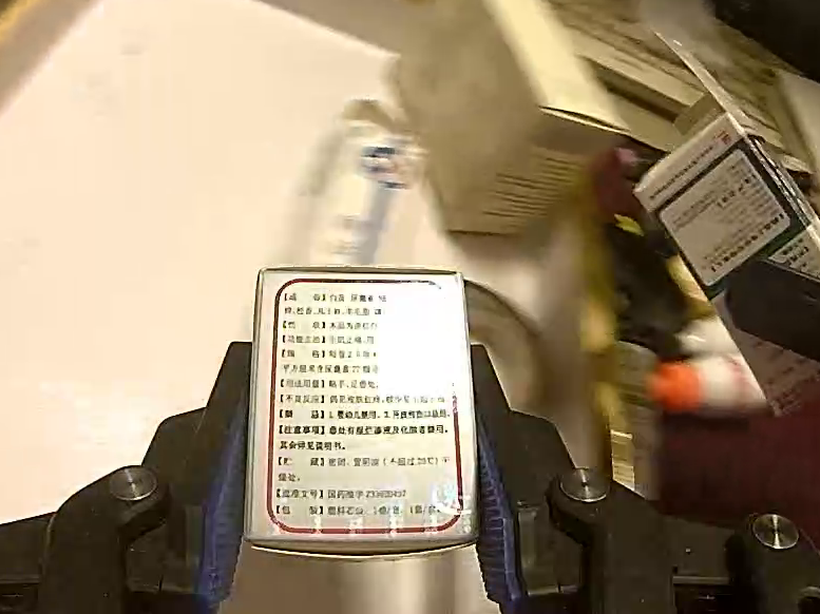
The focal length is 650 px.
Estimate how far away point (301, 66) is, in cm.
29.3
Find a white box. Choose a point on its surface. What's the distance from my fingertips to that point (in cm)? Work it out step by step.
Where the fingertips would meet: pixel (352, 380), depth: about 13.1 cm
White box: pixel (510, 118), depth: about 22.9 cm
Forward = object depth - fingertip depth = 22.9 - 13.1 = 9.8 cm
Right of the fingertips: about 5.7 cm
Down from the fingertips: about -6.8 cm
Straight-line distance = sqrt(forward^2 + right^2 + down^2) = sqrt(9.8^2 + 5.7^2 + (-6.8)^2) = 13.2 cm
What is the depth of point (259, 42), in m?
0.294
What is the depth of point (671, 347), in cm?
24.4
